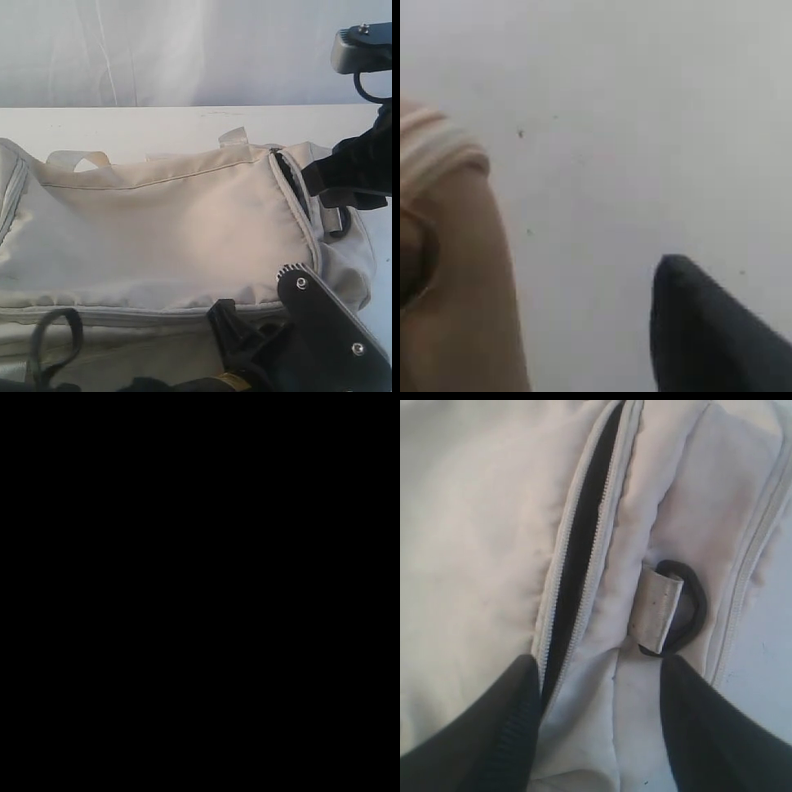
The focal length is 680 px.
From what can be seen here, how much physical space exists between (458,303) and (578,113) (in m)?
0.134

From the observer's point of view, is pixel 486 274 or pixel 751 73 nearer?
pixel 486 274

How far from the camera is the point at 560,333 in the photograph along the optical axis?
0.224 m

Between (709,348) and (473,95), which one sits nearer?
(709,348)

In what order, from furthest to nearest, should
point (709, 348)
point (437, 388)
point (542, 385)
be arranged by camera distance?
1. point (542, 385)
2. point (437, 388)
3. point (709, 348)

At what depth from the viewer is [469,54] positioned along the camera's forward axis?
0.269m

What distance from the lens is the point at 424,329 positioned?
13.3 cm

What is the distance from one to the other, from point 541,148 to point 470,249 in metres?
0.118

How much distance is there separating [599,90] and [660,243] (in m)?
0.065

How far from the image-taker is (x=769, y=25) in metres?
0.277

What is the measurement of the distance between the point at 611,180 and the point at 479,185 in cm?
11.1

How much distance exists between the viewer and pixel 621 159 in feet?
0.823

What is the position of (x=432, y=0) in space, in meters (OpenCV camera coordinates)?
(-0.070, -0.084, 0.280)

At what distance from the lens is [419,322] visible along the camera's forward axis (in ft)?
0.434

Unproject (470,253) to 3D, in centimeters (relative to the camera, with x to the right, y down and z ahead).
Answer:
(-2.5, 1.2, 13.7)

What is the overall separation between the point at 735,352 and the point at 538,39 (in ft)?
0.654

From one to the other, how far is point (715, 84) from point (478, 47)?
0.095 m

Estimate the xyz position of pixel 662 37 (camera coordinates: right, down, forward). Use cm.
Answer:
(2.7, -6.3, 27.4)

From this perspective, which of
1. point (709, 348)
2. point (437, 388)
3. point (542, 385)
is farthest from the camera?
point (542, 385)

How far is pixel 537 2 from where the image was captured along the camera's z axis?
11.05 inches

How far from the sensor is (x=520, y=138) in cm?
25.3

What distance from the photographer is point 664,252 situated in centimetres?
23.7
